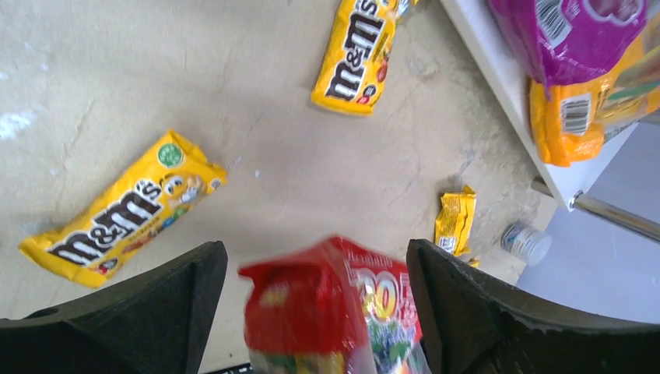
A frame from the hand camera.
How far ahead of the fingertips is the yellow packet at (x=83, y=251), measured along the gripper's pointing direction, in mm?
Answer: The yellow packet at (x=83, y=251) is 35 mm ahead.
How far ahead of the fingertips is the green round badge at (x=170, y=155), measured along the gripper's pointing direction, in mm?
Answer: The green round badge at (x=170, y=155) is 83 mm ahead.
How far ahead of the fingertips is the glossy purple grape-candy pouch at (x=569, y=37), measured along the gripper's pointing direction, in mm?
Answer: The glossy purple grape-candy pouch at (x=569, y=37) is 155 mm ahead.
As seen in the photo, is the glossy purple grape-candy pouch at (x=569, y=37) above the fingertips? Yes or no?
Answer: Yes.
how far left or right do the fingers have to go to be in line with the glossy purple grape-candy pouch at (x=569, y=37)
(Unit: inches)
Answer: Probably 6.8 in right.
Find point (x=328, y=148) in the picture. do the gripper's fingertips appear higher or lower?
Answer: The gripper's fingertips are lower in the picture.
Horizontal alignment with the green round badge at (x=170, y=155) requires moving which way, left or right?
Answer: From what I can see, left.
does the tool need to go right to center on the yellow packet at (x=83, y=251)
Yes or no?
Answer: No.
